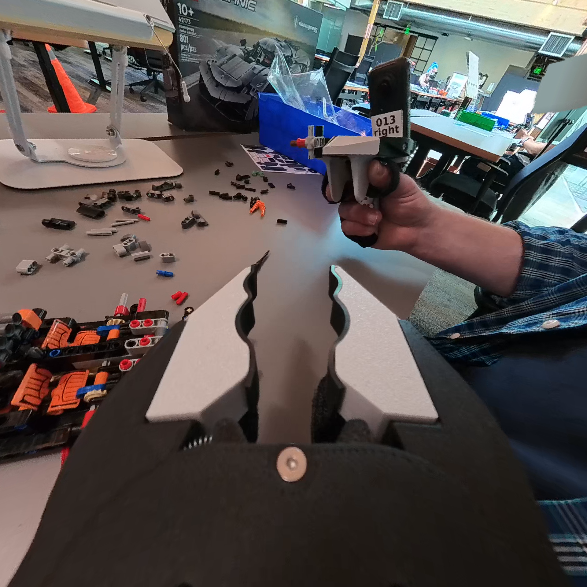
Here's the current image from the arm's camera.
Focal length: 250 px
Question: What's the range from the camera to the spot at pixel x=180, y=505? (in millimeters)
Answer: The spot at pixel x=180, y=505 lies at roughly 44 millimeters from the camera.

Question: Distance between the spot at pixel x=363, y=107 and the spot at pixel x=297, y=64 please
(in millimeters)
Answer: The 3D distance between the spot at pixel x=363, y=107 and the spot at pixel x=297, y=64 comes to 3638 millimeters.

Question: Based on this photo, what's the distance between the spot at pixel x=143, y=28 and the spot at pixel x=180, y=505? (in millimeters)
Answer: The spot at pixel x=143, y=28 and the spot at pixel x=180, y=505 sit about 521 millimeters from each other.

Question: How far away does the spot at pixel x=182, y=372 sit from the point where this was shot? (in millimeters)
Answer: The z-distance from the camera to the spot at pixel x=182, y=372 is 72 millimeters.

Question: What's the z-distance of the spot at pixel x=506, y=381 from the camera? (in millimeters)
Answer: The depth of the spot at pixel x=506, y=381 is 216 millimeters.

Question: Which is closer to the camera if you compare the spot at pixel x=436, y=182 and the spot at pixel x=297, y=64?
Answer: When the spot at pixel x=436, y=182 and the spot at pixel x=297, y=64 are compared by distance to the camera, the closer is the spot at pixel x=297, y=64.

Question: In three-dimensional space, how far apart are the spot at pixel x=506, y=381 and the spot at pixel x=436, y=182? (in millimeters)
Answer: From the spot at pixel x=506, y=381 to the spot at pixel x=436, y=182 it is 2081 millimeters.

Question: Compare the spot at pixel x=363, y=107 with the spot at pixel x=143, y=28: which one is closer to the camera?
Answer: Looking at the spot at pixel x=363, y=107 and the spot at pixel x=143, y=28, what sits nearer the lens is the spot at pixel x=143, y=28.

